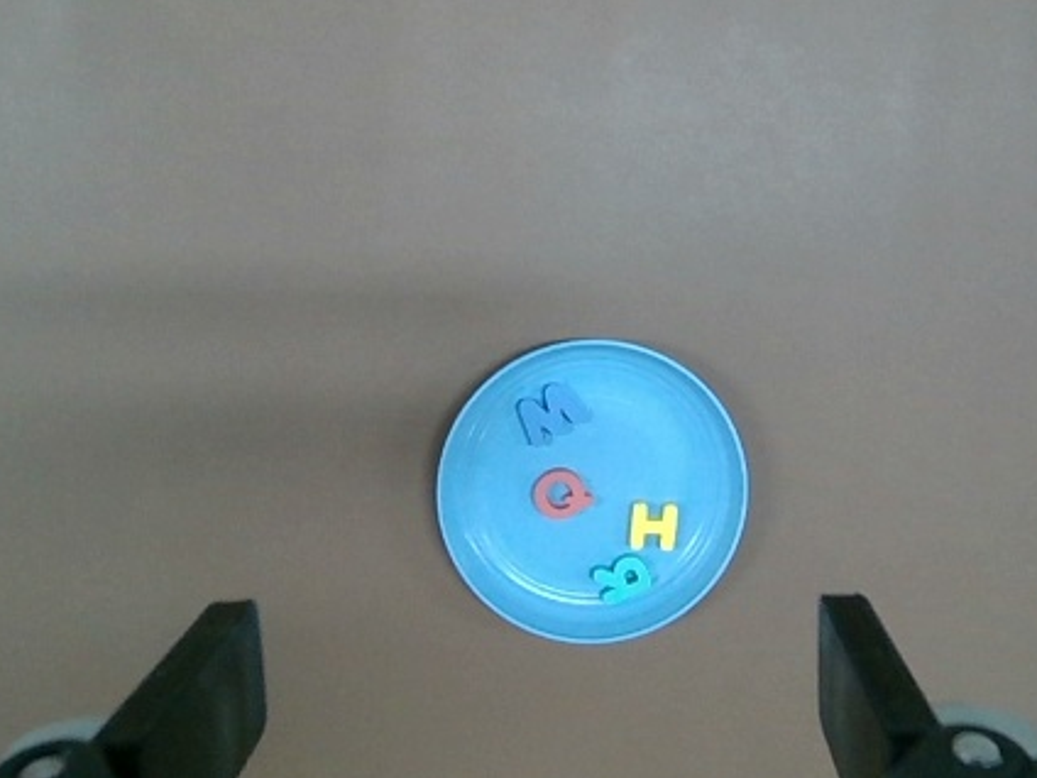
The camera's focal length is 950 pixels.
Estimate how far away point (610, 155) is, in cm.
60.7
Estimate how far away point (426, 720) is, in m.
0.630
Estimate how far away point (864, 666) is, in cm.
12.3
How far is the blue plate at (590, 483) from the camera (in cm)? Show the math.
Physical size ≈ 19.6 cm
Edges: (439, 491), (747, 491)
Size in the image = 747 − 439 = 308 px
Depth = focal length × physical size / size in the image = 950 × 19.6 / 308 = 60.5 cm
